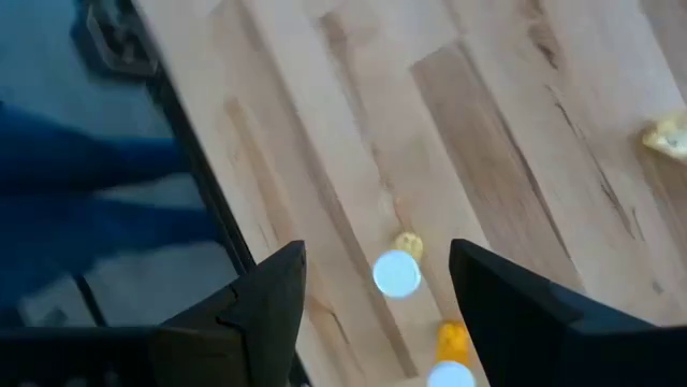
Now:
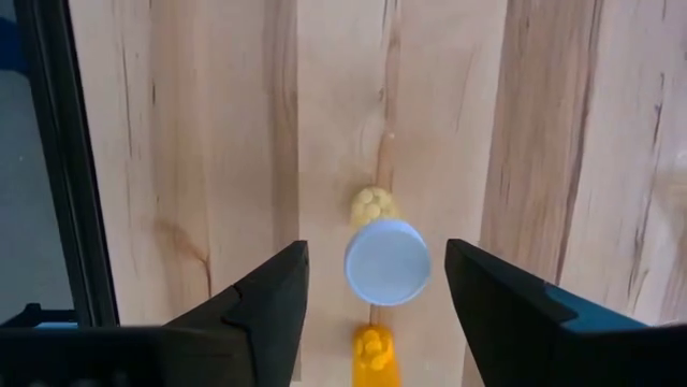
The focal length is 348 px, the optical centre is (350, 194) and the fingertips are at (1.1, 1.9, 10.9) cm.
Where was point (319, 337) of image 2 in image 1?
[417, 341]
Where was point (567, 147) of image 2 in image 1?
[517, 170]
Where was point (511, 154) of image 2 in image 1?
[477, 182]
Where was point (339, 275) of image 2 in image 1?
[410, 295]
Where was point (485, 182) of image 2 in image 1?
[470, 205]
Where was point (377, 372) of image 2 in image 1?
[460, 351]
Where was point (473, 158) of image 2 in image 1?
[454, 193]
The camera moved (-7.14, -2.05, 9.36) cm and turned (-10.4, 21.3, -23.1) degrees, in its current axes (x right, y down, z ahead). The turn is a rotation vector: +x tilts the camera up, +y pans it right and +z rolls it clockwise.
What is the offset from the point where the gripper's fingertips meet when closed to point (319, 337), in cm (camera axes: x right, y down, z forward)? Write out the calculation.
Same point in image 1: (417, 341)
Lens distortion: small
Without the rotation = (417, 341) rotated by (10.4, -21.3, 23.1) degrees = (240, 263)
Parallax in x = 240 - 319 = -79 px
Pixels from centre = 240 - 350 = -110 px
Depth = (focal length * move right - pixels from centre * move ahead) / parallax = (348 * (-7.14) - (-110) * 9.36) / (-79) = (-2484.72 - (-1029.6)) / (-79) = -1455.12 / (-79) = 18.4 cm
Right of the camera = (x - centre x) * depth / focal length = (319 - 350) * 18.4 / 348 = -1.6 cm
Down from the camera = (y - centre y) * depth / focal length = (337 - 194) * 18.4 / 348 = 7.6 cm
Offset = (right, down, depth) - fingertips = (-1.6, 7.6, 18.4) - (1.1, 1.9, 10.9) = (-2.7, 5.7, 7.5) cm
Is that point where the fingertips would close? no
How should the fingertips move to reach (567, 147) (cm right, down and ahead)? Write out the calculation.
Same point in image 1: (517, 170)
Lens distortion: small
Without the rotation = (517, 170) rotated by (10.4, -21.3, 23.1) degrees = (389, 150)
Parallax in x = 389 - 567 = -178 px
Pixels from centre = 389 - 350 = 39 px
Depth = (focal length * move right - pixels from centre * move ahead) / parallax = (348 * (-7.14) - 39 * 9.36) / (-178) = (-2484.72 - 365.04) / (-178) = -2849.76 / (-178) = 16.0 cm
Right of the camera = (x - centre x) * depth / focal length = (567 - 350) * 16.0 / 348 = 10.0 cm
Down from the camera = (y - centre y) * depth / focal length = (147 - 194) * 16.0 / 348 = -2.2 cm
Offset = (right, down, depth) - fingertips = (10.0, -2.2, 16.0) - (1.1, 1.9, 10.9) = (8.9, -4.1, 5.1) cm
Is that point where the fingertips would close? no
